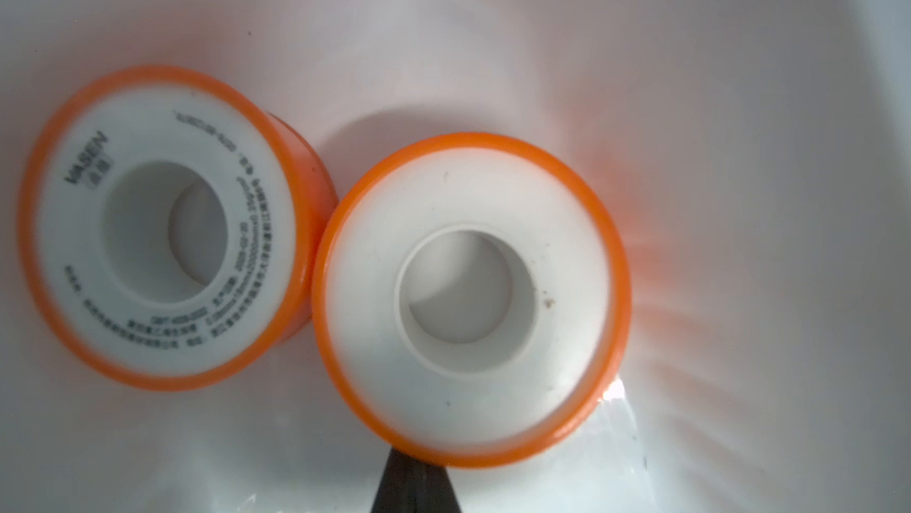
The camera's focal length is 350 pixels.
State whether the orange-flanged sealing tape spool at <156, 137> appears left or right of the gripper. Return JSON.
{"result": "left"}
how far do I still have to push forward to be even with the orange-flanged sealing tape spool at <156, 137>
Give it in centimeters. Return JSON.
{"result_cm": 2}
